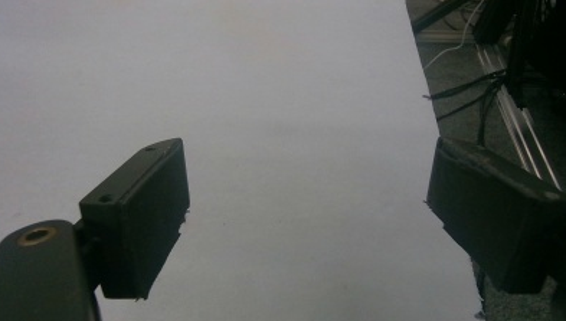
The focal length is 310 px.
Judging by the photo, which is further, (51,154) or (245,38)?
(245,38)

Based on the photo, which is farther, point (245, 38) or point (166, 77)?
point (245, 38)

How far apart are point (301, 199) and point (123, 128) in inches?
4.86

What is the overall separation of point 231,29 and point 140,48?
0.239 feet

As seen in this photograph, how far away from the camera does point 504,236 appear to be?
0.071m

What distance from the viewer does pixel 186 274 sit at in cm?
15.0

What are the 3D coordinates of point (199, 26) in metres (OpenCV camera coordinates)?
(-0.069, -0.111, 0.259)

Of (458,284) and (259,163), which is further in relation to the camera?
(259,163)

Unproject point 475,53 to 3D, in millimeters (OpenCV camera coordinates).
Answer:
(1025, -567, 1638)

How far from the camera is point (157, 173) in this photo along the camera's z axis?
8.0 cm

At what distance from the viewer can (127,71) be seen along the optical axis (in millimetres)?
231

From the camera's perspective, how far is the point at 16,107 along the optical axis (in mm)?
215

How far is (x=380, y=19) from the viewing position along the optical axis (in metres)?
0.261

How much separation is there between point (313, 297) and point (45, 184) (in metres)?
0.162

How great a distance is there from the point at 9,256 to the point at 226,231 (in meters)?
0.106

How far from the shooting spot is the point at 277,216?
0.539 feet

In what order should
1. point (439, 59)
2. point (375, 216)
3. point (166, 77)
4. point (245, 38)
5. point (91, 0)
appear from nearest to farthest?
point (375, 216) < point (166, 77) < point (245, 38) < point (91, 0) < point (439, 59)

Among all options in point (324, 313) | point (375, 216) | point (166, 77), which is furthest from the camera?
point (166, 77)

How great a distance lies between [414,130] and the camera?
195 millimetres

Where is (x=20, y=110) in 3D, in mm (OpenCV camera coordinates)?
(-179, -34, 214)

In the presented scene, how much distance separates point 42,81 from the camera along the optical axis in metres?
0.229

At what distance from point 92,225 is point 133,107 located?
0.164 m

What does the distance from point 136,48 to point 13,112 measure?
0.094 metres
